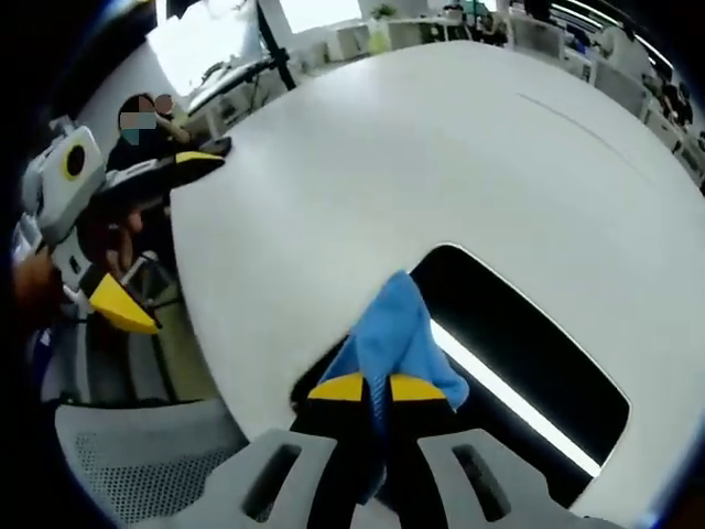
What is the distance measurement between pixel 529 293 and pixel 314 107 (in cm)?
41.0

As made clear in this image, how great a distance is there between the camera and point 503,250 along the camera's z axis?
0.150 meters

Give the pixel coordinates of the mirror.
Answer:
(519,364)

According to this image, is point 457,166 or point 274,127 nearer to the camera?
point 457,166

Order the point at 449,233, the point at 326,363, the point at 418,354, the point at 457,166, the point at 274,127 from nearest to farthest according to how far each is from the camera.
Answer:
1. the point at 418,354
2. the point at 326,363
3. the point at 449,233
4. the point at 457,166
5. the point at 274,127

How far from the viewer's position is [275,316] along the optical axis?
165 mm

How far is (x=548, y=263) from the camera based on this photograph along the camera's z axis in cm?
13.7

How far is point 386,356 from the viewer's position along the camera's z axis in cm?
10.3

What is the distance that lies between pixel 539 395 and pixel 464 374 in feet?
0.188

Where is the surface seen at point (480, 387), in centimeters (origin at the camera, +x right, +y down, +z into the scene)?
(7.0, 7.1, 11.2)

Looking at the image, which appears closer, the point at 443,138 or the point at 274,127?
the point at 443,138

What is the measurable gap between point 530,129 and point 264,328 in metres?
0.382

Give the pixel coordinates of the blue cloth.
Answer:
[394, 336]

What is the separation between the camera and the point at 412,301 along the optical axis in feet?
0.423

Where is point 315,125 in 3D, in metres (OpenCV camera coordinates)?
(-0.071, -0.210, 0.289)

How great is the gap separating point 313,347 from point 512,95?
0.481 metres

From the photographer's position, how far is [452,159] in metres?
0.201

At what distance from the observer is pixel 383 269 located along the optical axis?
164 mm

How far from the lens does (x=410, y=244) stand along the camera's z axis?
0.553ft
